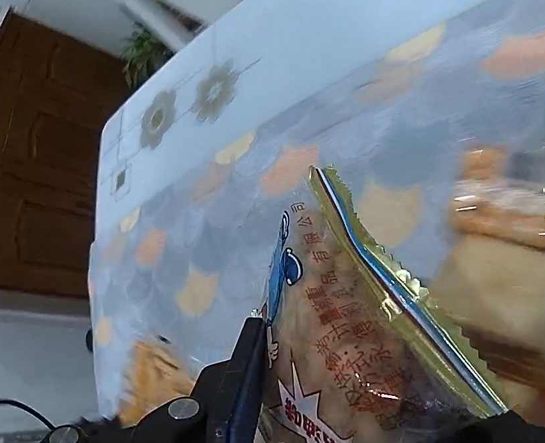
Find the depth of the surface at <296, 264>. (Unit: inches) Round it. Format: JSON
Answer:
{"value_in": 4}
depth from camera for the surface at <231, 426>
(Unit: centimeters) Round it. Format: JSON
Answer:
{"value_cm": 8}
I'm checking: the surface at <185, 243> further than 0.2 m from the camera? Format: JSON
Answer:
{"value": true}
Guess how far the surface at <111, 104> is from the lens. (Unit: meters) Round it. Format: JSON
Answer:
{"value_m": 1.59}
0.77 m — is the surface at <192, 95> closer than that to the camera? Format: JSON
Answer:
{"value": true}
